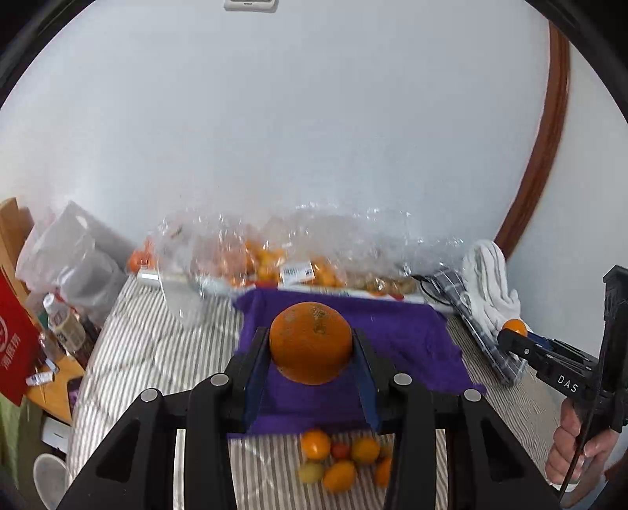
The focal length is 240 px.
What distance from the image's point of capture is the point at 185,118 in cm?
31.3

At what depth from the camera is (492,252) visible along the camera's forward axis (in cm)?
42.4

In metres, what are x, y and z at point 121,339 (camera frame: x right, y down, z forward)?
(-0.272, 0.098, 0.257)

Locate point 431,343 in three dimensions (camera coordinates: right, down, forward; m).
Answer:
(0.214, 0.127, 0.379)

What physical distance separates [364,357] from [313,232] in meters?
0.376

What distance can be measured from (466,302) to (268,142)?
496 mm

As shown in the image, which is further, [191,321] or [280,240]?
[280,240]

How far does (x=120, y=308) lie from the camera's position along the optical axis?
296mm

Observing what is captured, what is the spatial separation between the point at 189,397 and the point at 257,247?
0.389 m

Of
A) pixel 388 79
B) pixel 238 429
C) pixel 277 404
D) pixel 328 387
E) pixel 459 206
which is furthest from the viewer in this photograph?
pixel 459 206

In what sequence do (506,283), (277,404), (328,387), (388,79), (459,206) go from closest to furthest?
(277,404)
(328,387)
(388,79)
(506,283)
(459,206)

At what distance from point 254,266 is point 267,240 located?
0.054 m

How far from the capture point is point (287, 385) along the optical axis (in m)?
0.279

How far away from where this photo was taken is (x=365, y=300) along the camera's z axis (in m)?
0.402

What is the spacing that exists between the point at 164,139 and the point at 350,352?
1.476ft

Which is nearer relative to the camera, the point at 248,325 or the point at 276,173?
the point at 248,325

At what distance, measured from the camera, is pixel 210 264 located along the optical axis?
0.364 m

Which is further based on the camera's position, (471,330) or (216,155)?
(471,330)

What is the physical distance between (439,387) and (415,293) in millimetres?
220

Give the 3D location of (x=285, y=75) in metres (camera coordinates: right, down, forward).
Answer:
(-0.041, -0.322, 0.298)

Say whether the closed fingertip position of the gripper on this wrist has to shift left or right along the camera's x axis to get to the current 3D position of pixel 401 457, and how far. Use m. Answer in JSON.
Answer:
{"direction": "right", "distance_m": 0.023}

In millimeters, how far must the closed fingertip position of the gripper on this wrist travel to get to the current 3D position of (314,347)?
28

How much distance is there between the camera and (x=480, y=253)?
0.452 metres

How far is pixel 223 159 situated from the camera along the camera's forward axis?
1.240ft

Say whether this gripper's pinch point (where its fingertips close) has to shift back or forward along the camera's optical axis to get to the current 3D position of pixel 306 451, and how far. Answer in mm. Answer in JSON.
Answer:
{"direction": "forward", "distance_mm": 71}

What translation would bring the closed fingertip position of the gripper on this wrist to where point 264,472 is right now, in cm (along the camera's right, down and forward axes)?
(-4.8, 17.7, 5.5)

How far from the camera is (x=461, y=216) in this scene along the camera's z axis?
1.732ft
